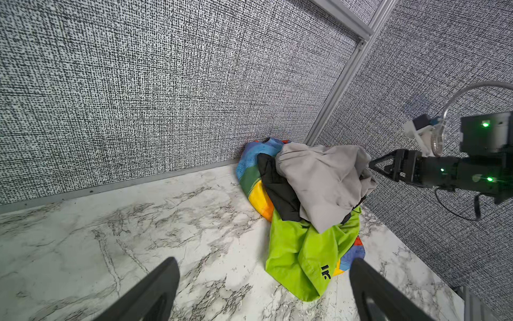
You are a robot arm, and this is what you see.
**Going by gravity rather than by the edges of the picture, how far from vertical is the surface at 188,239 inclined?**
About 90 degrees

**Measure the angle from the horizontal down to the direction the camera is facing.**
About 36 degrees

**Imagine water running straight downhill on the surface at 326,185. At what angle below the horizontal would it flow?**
About 29 degrees

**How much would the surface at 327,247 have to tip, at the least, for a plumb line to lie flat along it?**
About 80 degrees

